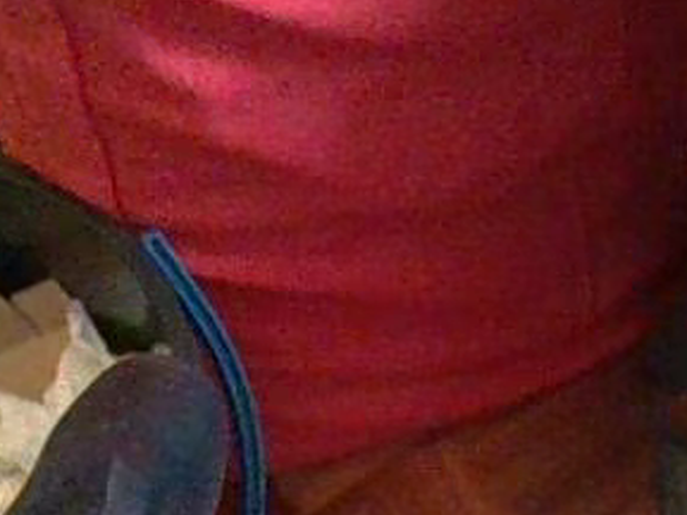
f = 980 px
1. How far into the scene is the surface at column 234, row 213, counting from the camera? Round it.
Around 16 in.
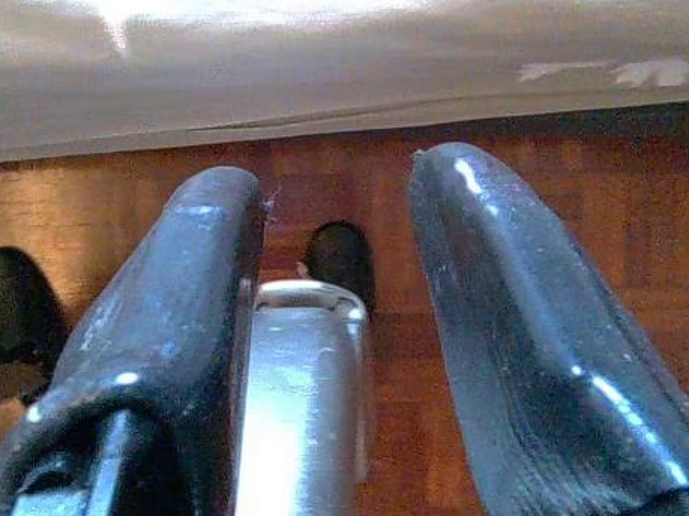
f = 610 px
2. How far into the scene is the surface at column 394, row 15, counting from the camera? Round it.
Around 10 in.
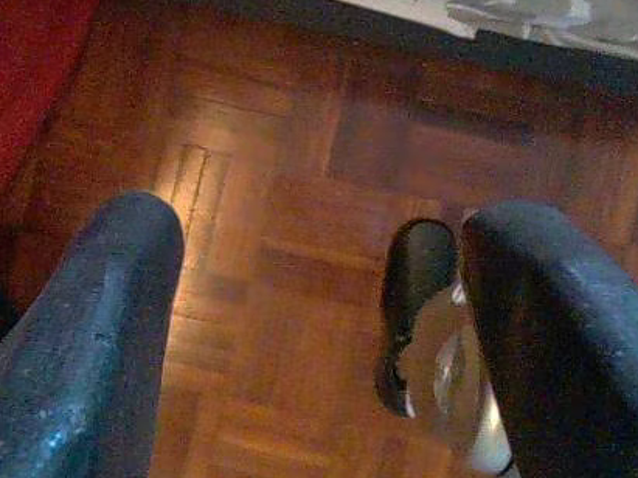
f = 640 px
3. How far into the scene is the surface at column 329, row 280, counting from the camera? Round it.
Around 26 in.
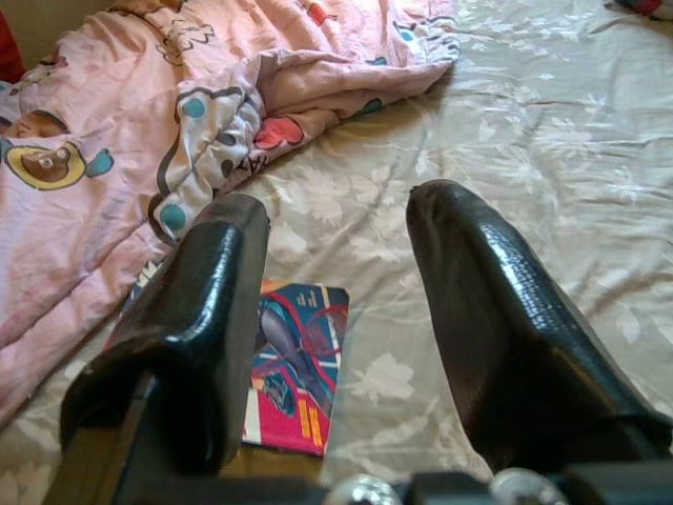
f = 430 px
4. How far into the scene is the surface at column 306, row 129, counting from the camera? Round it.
Around 22 in.
